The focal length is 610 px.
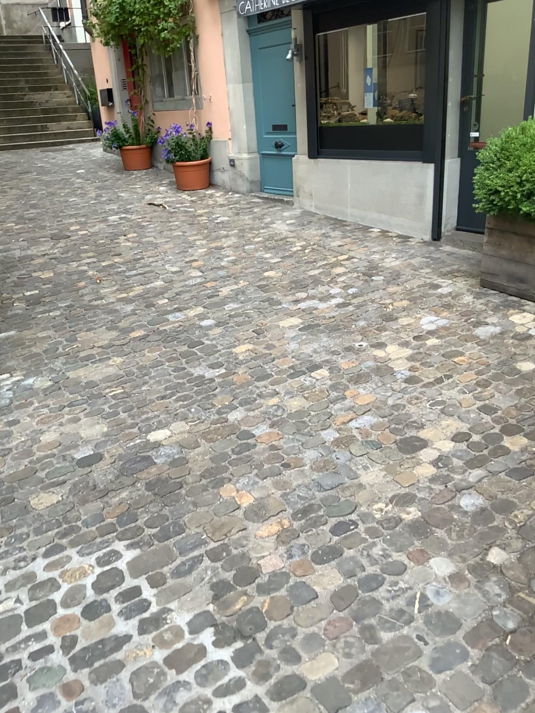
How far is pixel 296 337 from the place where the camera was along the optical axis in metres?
3.76

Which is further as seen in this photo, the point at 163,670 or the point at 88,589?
the point at 88,589

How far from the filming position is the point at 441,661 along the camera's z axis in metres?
1.72

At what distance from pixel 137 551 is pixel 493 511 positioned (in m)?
1.30

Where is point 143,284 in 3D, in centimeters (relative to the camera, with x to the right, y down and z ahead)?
(-96, -56, 477)

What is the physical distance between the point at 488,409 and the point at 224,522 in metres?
1.39

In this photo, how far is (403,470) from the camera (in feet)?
8.24

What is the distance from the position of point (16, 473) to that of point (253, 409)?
3.62 feet

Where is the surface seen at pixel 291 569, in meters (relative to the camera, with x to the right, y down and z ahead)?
(0.08, 0.71, 2.06)

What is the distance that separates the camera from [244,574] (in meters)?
2.05

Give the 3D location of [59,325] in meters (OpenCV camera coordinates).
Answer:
(-1.40, -0.21, 4.14)

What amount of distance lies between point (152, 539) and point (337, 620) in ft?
2.40

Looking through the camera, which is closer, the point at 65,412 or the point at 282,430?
the point at 282,430

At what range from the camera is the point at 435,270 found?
474 cm

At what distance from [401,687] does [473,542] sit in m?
0.64

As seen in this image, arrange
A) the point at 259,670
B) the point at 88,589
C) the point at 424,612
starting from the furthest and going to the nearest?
the point at 88,589 > the point at 424,612 > the point at 259,670

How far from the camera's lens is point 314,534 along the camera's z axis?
2.21 m

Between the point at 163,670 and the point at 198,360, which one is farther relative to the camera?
the point at 198,360

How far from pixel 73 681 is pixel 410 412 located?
5.97 ft

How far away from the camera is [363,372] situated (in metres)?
3.31

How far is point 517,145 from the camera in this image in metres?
3.78

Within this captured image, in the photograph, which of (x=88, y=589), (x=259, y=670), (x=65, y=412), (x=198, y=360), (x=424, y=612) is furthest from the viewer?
(x=198, y=360)

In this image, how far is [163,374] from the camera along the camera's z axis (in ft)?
11.1
